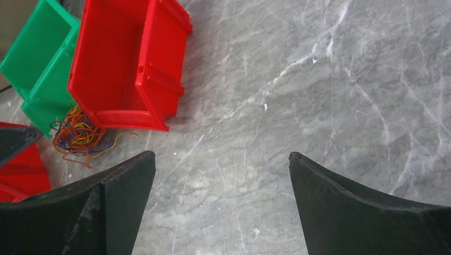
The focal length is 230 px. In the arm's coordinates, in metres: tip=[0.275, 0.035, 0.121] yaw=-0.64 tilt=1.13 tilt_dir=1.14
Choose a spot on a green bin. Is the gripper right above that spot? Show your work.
Green bin: pixel (36, 62)
Going straight down, the gripper lands at: (266, 164)
Offset right in the image ~ -0.363 m
Offset up in the image ~ 0.170 m
Image right, in the arm's axes = (cos(yaw), sin(yaw)) = (cos(-0.64), sin(-0.64)) = (0.802, -0.597)
Image up, in the arm's axes = (-sin(yaw), cos(yaw)) = (0.597, 0.802)
Move = offset right * image right + offset up * image up = -0.363 * (0.802, -0.597) + 0.170 * (0.597, 0.802) = (-0.190, 0.353) m
Goal = tip + move = (0.275, 0.035) + (-0.190, 0.353) = (0.085, 0.388) m
Distance to move = sqrt((-0.190)**2 + 0.353**2) = 0.401 m
Lined up (within 0.02 m)? 0.401 >= 0.02, so no
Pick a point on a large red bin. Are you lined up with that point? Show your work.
Large red bin: pixel (126, 90)
Going straight down, the gripper lands at: (266, 164)
Offset right in the image ~ -0.208 m
Offset up in the image ~ 0.113 m
Image right, in the arm's axes = (cos(yaw), sin(yaw)) = (cos(-0.64), sin(-0.64)) = (0.802, -0.597)
Image up, in the arm's axes = (-sin(yaw), cos(yaw)) = (0.597, 0.802)
Move = offset right * image right + offset up * image up = -0.208 * (0.802, -0.597) + 0.113 * (0.597, 0.802) = (-0.099, 0.215) m
Goal = tip + move = (0.275, 0.035) + (-0.099, 0.215) = (0.176, 0.250) m
Distance to move = sqrt((-0.099)**2 + 0.215**2) = 0.237 m
Lined up (within 0.02 m)? 0.237 >= 0.02, so no
